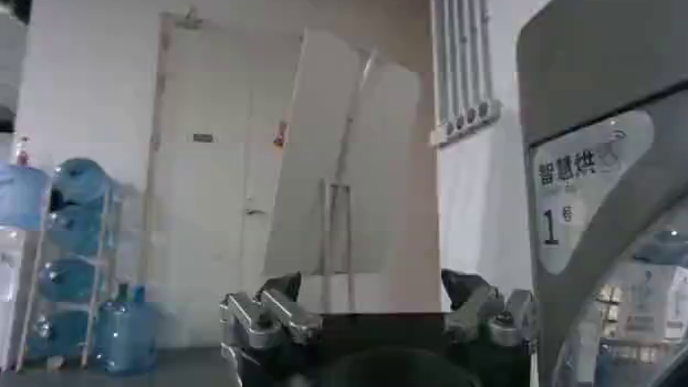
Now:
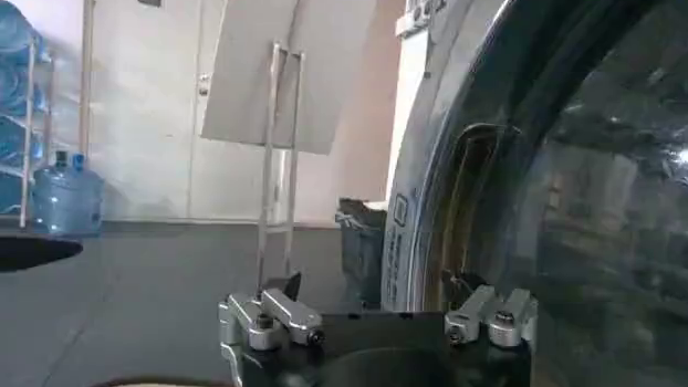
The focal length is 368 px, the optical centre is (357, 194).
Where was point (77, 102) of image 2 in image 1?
[140, 236]
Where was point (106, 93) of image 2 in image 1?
[164, 224]
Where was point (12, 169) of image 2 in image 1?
[80, 306]
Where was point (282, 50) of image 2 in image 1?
[333, 185]
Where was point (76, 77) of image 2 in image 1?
[140, 214]
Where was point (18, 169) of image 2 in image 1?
[85, 306]
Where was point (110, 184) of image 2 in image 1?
[164, 311]
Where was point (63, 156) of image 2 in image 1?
[124, 288]
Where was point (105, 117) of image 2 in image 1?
[163, 247]
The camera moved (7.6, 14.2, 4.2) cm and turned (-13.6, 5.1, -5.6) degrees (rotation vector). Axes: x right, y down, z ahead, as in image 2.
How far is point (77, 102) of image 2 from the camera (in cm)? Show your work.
In image 1: (140, 236)
Lens distortion: small
Without the rotation = (140, 236) rotated by (13.6, -5.1, 5.6) degrees = (92, 124)
Shift in y = 124 - 102 = 22 px
Pixels from centre = 124 - 194 = -70 px
Depth = (focal length × move down - pixels from centre × move ahead) / shift = (368 × 14.2 - (-70) × 4.2) / 22 = (5225.6 - (-294)) / 22 = 5519.6 / 22 = 250.9 cm
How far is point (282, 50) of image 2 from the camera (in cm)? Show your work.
In image 1: (333, 185)
Lens distortion: small
Without the rotation = (333, 185) rotated by (13.6, -5.1, 5.6) degrees = (304, 91)
Shift in y = 91 - 50 = 41 px
Pixels from centre = 91 - 194 = -103 px
Depth = (focal length × move down - pixels from centre × move ahead) / shift = (368 × 14.2 - (-103) × 4.2) / 41 = (5225.6 - (-432.6)) / 41 = 5658.2 / 41 = 138.0 cm
